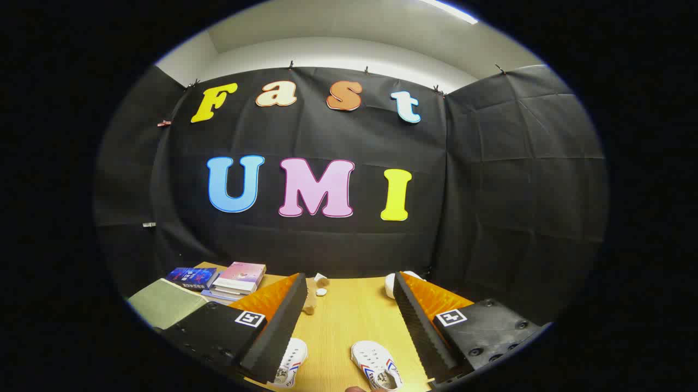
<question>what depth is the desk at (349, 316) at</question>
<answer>46.9 cm</answer>
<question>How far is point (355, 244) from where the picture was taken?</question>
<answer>87.0 cm</answer>
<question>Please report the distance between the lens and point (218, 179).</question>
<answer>71.2 cm</answer>
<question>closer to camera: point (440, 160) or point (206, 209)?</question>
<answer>point (206, 209)</answer>
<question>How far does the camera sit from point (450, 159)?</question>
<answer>102.9 cm</answer>
